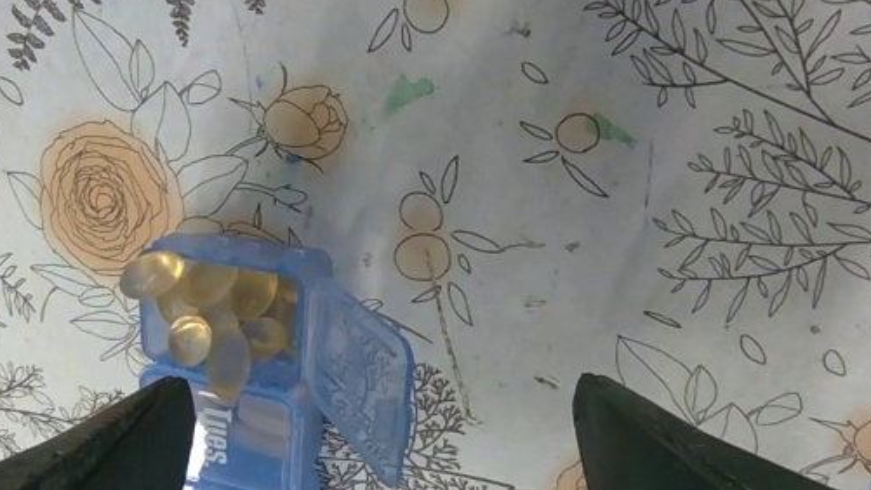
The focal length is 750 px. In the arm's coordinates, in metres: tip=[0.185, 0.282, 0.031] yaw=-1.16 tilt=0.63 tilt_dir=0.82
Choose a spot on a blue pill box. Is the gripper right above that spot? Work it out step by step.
Blue pill box: at (345, 372)
Going straight down, the gripper lands at: (416, 347)
Gap right in the image ≈ -0.009 m
Gap up in the image ≈ 0.003 m
Image right, in the arm's axes = (cos(yaw), sin(yaw)) = (cos(-1.16), sin(-1.16)) = (0.399, -0.917)
Image up, in the arm's axes = (-sin(yaw), cos(yaw)) = (0.917, 0.399)
Move = gap right × image right + gap up × image up = -0.009 × (0.399, -0.917) + 0.003 × (0.917, 0.399) = (-0.001, 0.009) m
Target = tip + move = (0.185, 0.282) + (-0.001, 0.009) = (0.184, 0.291) m
Length of the move = √((-0.001)² + 0.009²) = 0.009 m
Lined up (within 0.02 m)? 0.009 < 0.02, so yes
